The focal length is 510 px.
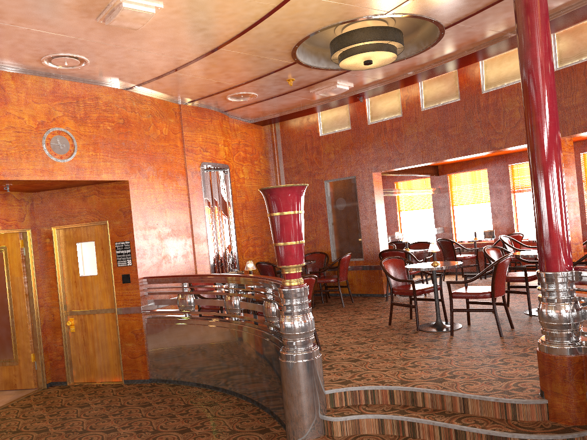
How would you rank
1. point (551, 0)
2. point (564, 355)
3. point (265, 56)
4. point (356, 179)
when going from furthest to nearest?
point (356, 179) → point (265, 56) → point (551, 0) → point (564, 355)

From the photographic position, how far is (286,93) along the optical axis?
7250 mm

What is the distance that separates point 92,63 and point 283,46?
200cm

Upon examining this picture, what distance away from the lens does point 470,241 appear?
30.7ft

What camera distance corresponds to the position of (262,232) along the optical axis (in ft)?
29.0

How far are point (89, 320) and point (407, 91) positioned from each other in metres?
5.57

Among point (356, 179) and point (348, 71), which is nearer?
point (348, 71)

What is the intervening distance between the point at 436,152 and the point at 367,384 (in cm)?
443

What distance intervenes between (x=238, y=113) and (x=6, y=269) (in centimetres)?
404

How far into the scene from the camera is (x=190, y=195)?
7101mm

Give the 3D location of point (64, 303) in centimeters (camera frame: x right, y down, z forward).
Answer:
(-289, 97, 640)

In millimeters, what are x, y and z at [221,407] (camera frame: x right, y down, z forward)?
(-712, 1782, 5029)

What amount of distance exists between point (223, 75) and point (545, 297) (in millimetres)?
4385

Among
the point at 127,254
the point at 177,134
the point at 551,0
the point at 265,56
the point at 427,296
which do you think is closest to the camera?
the point at 551,0

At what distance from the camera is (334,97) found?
25.5 ft

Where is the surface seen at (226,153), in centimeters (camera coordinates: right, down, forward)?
(-104, -114, 790)

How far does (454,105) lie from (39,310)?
6174 millimetres

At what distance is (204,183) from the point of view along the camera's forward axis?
7.31 metres

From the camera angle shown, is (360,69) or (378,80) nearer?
(360,69)

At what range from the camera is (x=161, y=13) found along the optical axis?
428 centimetres

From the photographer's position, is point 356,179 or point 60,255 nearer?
point 60,255

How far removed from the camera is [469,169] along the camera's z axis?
10.0 meters

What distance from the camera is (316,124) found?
8996 mm
